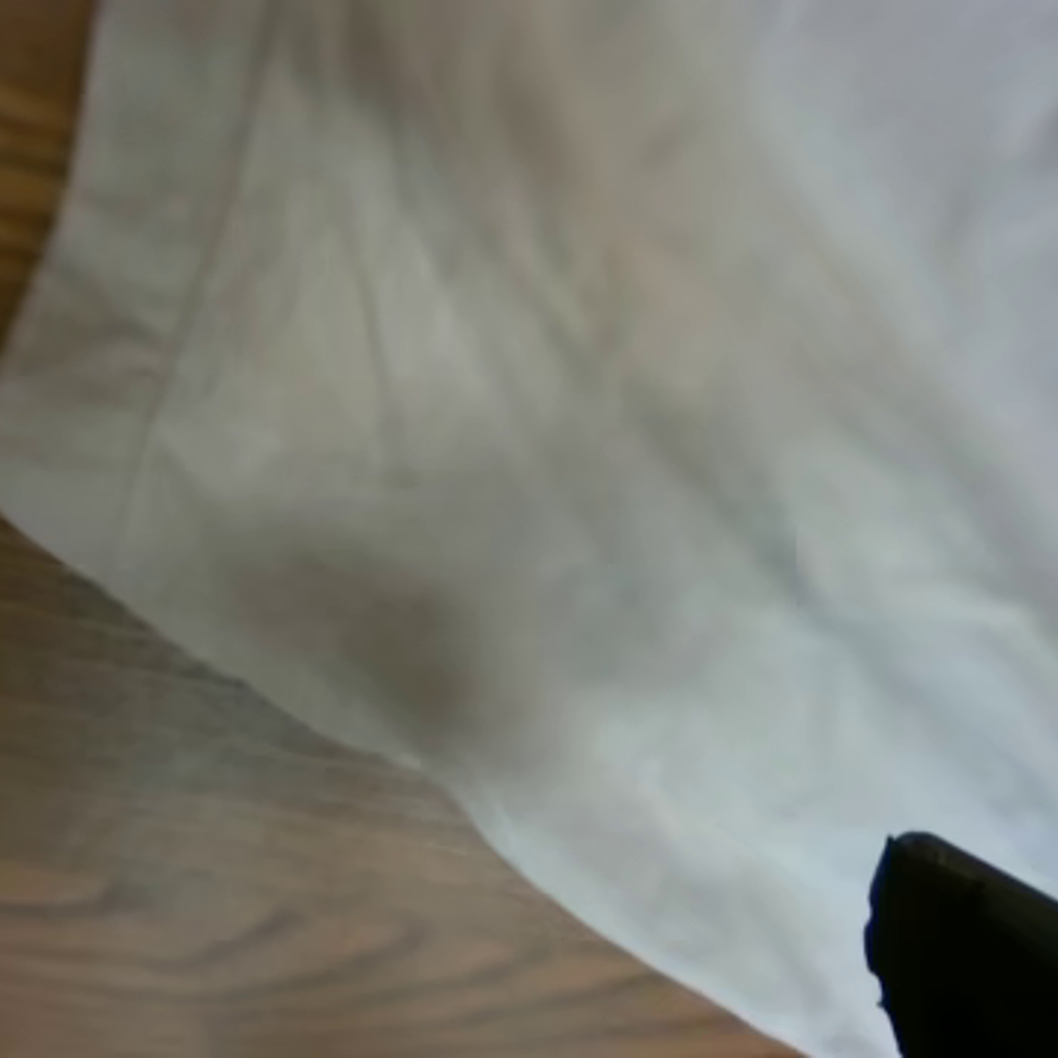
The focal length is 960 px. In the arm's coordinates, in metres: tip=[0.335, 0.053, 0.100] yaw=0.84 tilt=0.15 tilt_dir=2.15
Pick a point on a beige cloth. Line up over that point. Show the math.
Beige cloth: at (677, 392)
Where the gripper would land: (400, 532)
Offset right in the image ≈ 0.055 m
Offset up in the image ≈ 0.030 m
Image right, in the arm's axes = (cos(yaw), sin(yaw)) = (cos(0.84), sin(0.84)) = (0.667, 0.745)
Image up, in the arm's axes = (-sin(yaw), cos(yaw)) = (-0.745, 0.667)
Move = offset right × image right + offset up × image up = 0.055 × (0.667, 0.745) + 0.030 × (-0.745, 0.667) = (0.014, 0.061) m
New position = tip + move = (0.335, 0.053) + (0.014, 0.061) = (0.349, 0.114) m
Distance to move = √(0.014² + 0.061²) = 0.063 m
Lined up already (within 0.02 m)? 0.063 ≥ 0.02, so no
